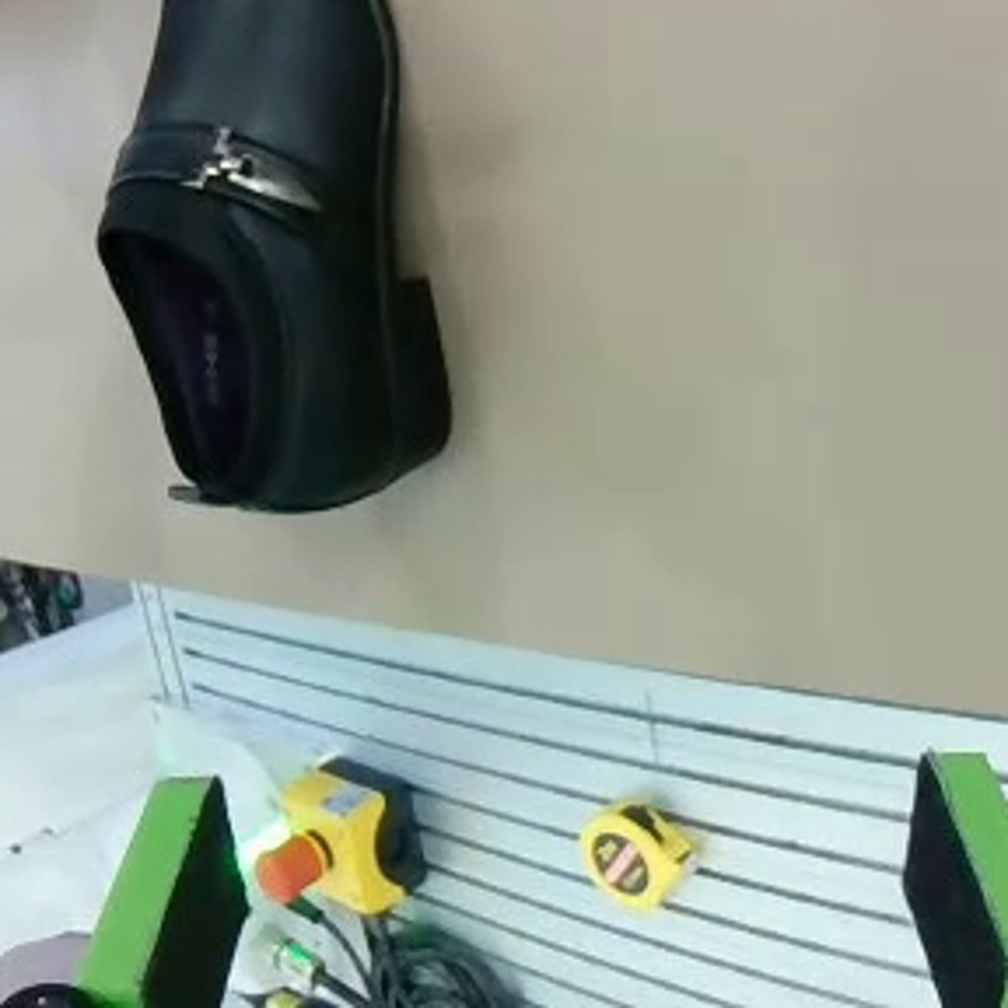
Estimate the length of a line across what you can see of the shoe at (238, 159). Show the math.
Actual size ≈ 10.1 cm
Opposite edges: (113, 178), (394, 136)
Size in pixels = √((394 - 113)² + (178 - 136)²) = 284 px
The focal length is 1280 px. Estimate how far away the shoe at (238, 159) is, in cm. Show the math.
Distance from the camera = focal length · actual size / size in pixels = 1280 · 10.1 / 284 = 45.5 cm
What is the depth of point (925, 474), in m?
0.361
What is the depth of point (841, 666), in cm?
39.9
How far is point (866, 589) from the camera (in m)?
0.386
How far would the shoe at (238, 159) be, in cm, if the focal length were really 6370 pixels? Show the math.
Distance from the camera = focal length · actual size / size in pixels = 6370 · 10.1 / 284 = 226.5 cm
